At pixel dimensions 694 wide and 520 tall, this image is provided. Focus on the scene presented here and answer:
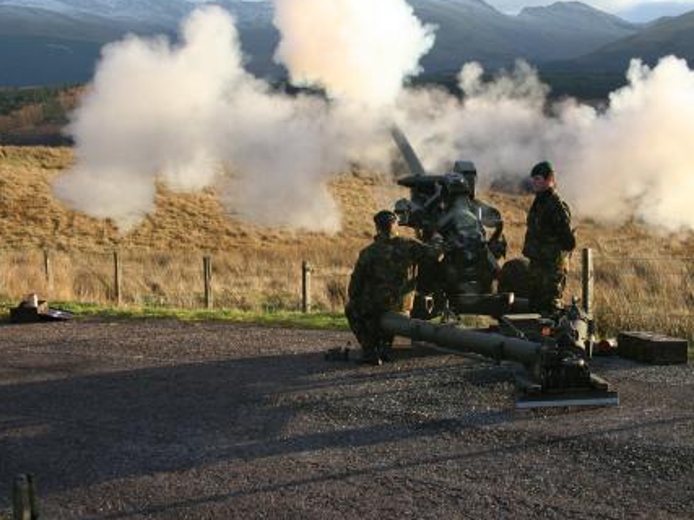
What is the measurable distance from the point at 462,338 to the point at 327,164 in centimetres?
1123

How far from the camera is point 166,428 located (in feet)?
33.7

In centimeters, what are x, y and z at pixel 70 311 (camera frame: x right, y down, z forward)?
(-467, 86, 1883)

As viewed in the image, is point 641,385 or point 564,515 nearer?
point 564,515

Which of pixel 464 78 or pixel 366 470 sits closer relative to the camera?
pixel 366 470

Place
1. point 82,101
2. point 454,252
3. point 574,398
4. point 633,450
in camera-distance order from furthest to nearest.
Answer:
1. point 82,101
2. point 454,252
3. point 574,398
4. point 633,450

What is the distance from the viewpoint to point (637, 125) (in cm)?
2246

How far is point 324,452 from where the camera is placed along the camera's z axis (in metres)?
9.18

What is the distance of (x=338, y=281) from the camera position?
23.0m

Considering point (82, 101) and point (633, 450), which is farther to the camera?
point (82, 101)

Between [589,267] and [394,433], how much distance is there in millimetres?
7110

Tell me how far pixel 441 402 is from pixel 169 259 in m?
24.1

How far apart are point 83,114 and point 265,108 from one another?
13.1ft

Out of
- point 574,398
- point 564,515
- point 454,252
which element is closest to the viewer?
point 564,515

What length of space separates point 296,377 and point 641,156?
41.3 ft

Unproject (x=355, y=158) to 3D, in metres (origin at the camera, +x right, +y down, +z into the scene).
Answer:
(0.17, -2.10, 22.60)

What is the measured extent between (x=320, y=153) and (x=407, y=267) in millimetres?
9651

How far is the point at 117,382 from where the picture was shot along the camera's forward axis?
12.6 metres

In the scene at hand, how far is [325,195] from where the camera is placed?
82.8 feet

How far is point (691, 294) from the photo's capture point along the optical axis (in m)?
17.8

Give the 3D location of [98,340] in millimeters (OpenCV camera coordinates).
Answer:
(-3494, 1131, 15638)

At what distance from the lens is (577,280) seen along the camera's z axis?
2174 centimetres

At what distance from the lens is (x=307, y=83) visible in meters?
19.6
